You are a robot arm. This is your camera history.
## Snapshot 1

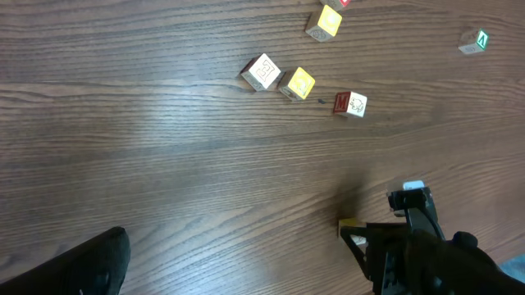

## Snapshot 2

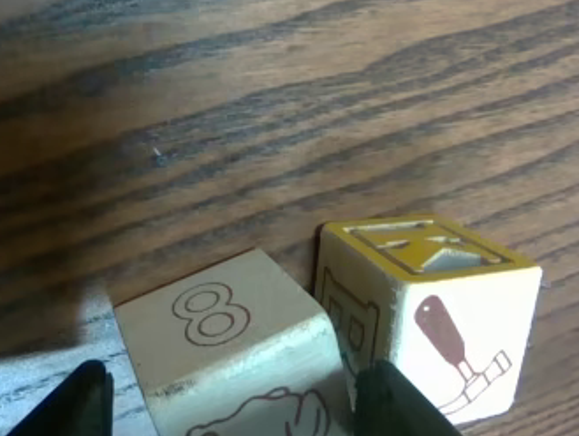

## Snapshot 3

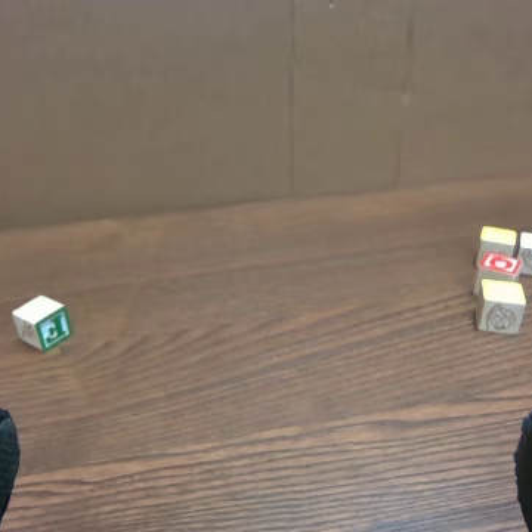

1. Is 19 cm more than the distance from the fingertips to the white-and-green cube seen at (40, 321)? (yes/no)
No.
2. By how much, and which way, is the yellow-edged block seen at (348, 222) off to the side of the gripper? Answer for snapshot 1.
It's 13.1 cm right.
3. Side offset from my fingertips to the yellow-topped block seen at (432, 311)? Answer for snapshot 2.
Maybe 3.4 cm right.
